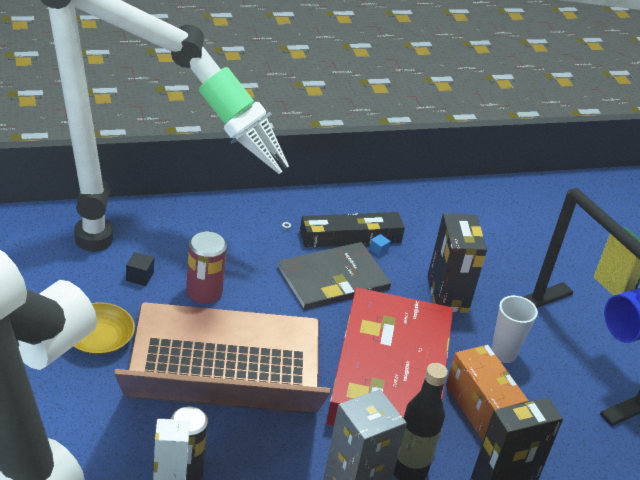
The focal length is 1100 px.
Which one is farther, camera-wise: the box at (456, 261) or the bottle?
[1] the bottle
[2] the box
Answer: 2
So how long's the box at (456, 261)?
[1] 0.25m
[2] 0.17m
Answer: 2
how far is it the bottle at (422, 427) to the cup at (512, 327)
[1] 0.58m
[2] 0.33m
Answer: 2
